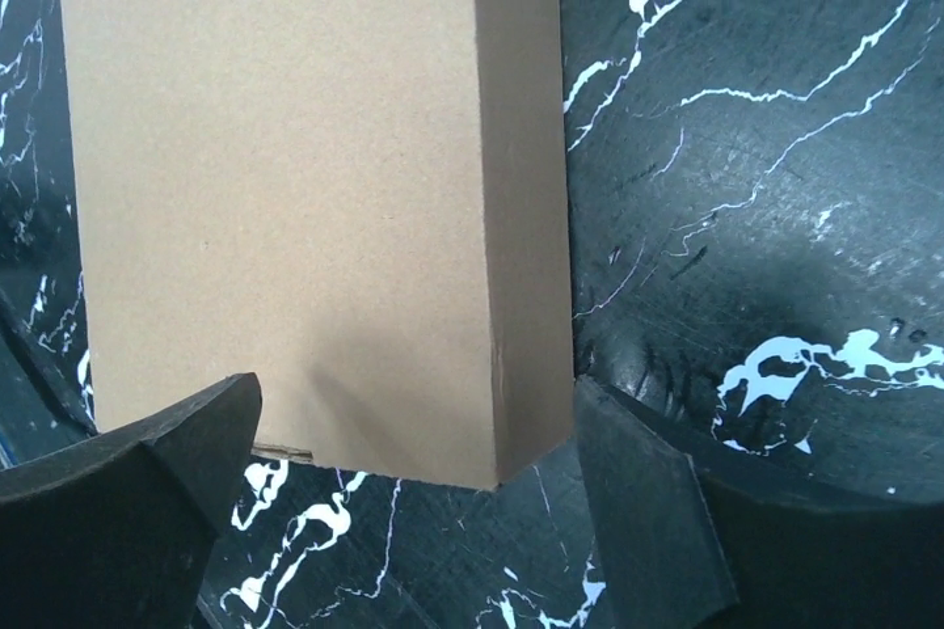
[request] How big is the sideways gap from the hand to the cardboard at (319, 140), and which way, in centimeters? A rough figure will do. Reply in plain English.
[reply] To be in line with the cardboard at (319, 140), the fingertips should slide 3 cm to the left.
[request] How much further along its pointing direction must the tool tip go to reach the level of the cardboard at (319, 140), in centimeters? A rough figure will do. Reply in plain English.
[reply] For the fingertips to be even with the cardboard at (319, 140), the arm must advance 6 cm.
